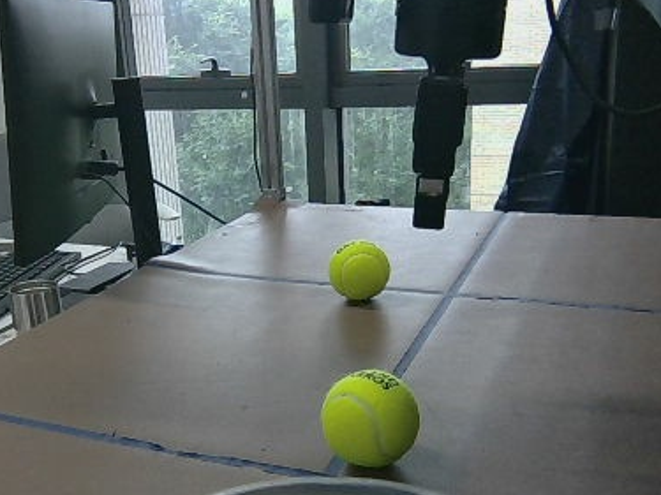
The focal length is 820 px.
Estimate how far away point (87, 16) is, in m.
1.179
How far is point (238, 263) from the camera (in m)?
1.076
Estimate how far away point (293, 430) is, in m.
0.632
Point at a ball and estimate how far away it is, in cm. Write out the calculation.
Position in the image: (369, 414)
Edges: (321, 419), (418, 419)
Apparent span = 418 - 321 = 97 px
True span ≈ 6.5 cm
Distance from the camera = focal length × true span / apparent span = 820 × 6.5 / 97 = 54.9 cm
